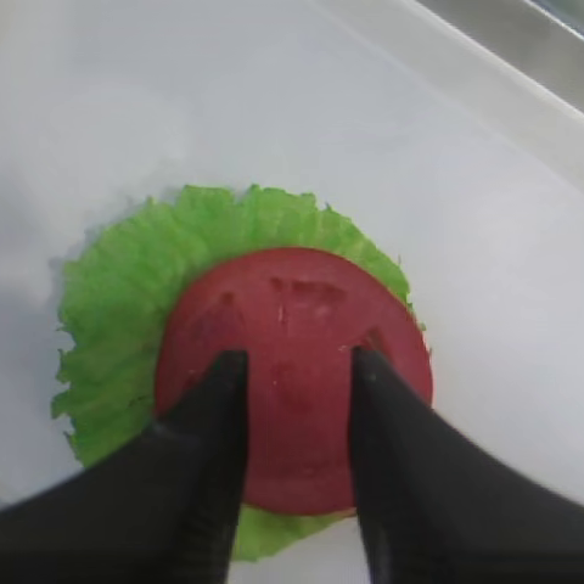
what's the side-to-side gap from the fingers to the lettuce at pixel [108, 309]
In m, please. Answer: 0.060 m left
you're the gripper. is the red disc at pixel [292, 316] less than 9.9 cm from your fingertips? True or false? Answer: true
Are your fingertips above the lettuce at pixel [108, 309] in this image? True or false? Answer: false
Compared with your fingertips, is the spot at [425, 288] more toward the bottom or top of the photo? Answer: top
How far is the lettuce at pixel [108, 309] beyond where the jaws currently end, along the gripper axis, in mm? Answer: 67 mm
